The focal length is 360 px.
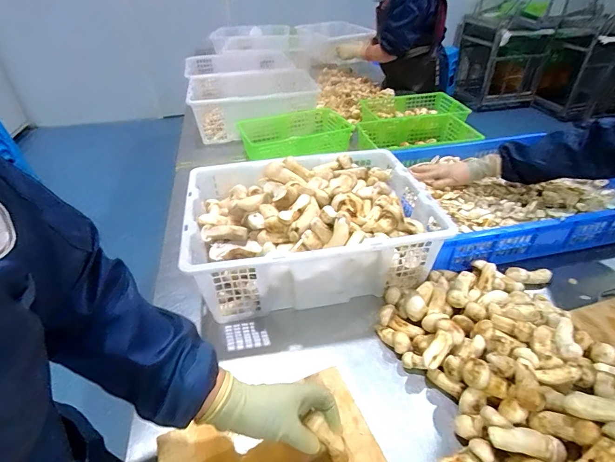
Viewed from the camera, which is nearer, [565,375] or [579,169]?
[565,375]

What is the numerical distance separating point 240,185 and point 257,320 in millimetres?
328

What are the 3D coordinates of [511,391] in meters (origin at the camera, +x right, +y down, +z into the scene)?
(0.291, 0.229, 0.515)

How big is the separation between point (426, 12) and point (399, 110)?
0.678 meters

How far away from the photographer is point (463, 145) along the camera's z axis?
1078mm

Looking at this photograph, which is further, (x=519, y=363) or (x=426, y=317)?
(x=426, y=317)

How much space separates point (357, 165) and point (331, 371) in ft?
1.644

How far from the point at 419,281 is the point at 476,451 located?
308 millimetres

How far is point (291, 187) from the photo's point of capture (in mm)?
719

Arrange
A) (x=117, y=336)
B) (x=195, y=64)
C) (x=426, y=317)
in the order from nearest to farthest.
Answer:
(x=117, y=336), (x=426, y=317), (x=195, y=64)

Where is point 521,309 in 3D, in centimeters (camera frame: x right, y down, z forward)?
(38.1, 13.9, 64.3)

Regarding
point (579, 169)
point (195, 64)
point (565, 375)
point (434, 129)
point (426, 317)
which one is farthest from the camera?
point (195, 64)

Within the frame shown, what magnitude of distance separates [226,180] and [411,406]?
603mm

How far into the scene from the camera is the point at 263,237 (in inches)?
27.13

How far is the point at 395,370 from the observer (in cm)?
60.2

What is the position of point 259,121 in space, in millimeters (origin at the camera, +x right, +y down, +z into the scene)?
(-174, -394, 1304)

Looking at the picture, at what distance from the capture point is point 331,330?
2.198ft

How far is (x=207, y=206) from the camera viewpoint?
798 millimetres

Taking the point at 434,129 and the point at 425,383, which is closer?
the point at 425,383

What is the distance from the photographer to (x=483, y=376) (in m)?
0.507

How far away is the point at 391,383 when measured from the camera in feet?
1.922

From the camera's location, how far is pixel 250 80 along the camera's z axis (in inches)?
63.08

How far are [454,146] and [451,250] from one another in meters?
0.474
